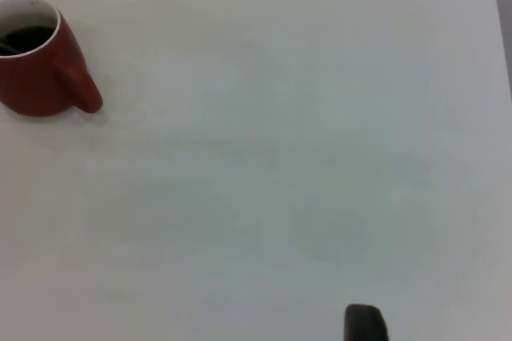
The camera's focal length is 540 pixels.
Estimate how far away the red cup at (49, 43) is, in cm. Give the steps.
Physical size ≈ 10.9 cm
Edges: (49, 3), (49, 114)
Size in the image = 114 − 3 = 111 px
Distance from the camera = focal length × physical size / size in the image = 540 × 10.9 / 111 = 53.0 cm
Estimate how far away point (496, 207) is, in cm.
55.1
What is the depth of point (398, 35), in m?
0.648
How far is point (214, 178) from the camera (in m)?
0.543
